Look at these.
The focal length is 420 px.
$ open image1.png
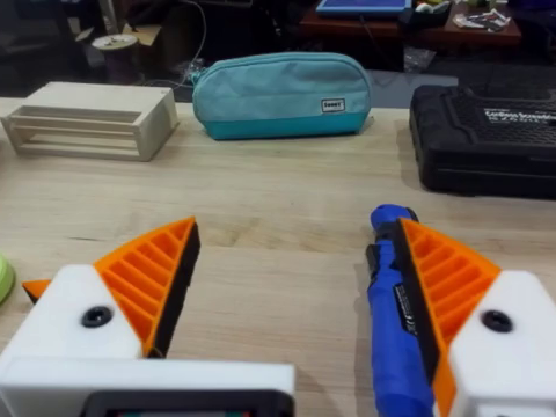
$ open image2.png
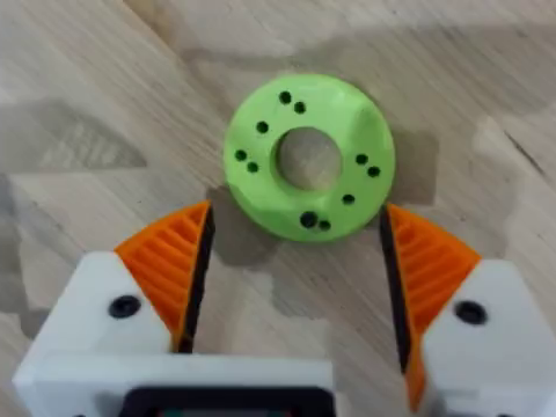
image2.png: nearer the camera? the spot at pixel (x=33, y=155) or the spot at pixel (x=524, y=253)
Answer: The spot at pixel (x=524, y=253).
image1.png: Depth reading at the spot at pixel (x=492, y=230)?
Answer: 16.5 inches.
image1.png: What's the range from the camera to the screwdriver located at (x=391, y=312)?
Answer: 11.6 inches.
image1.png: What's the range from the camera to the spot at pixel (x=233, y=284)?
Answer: 14.7 inches.
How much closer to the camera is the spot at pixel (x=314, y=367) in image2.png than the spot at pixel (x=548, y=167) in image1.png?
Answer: 12.6 inches.
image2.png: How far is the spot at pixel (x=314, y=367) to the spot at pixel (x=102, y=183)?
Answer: 8.0 inches.
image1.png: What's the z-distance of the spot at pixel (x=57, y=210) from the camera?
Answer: 18.2 inches.
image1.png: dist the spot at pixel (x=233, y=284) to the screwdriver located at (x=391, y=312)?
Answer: 5.6 inches.
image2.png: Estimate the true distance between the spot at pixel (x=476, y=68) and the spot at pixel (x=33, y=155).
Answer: 10.3 inches.
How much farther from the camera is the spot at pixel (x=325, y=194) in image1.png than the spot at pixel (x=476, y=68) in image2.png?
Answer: 10.4 inches.
